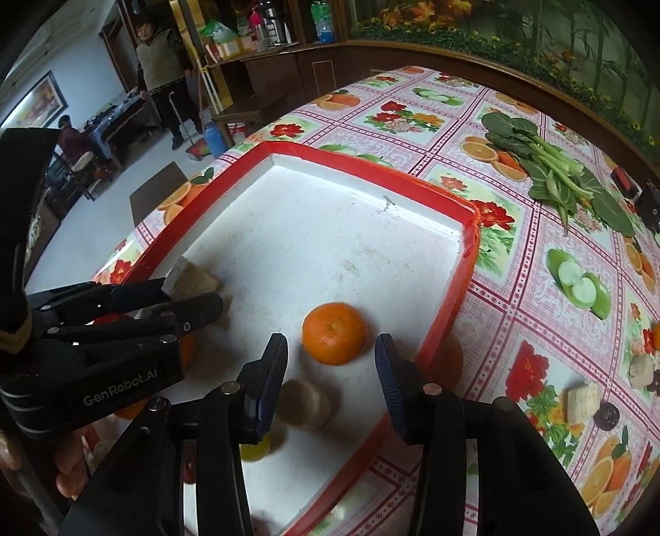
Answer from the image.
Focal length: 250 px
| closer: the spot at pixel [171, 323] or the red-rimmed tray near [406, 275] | the spot at pixel [171, 323] |
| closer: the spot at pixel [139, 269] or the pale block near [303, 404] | the pale block near [303, 404] |
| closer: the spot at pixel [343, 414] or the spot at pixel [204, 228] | the spot at pixel [343, 414] |
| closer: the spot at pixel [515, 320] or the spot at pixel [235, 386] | the spot at pixel [235, 386] |
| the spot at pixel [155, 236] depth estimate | 21cm |
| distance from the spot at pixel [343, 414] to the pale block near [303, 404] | 3cm |
